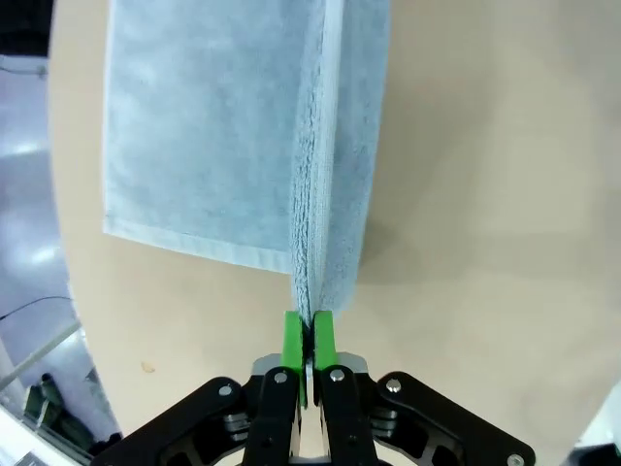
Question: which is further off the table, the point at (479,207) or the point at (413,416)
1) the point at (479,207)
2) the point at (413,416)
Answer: 2) the point at (413,416)

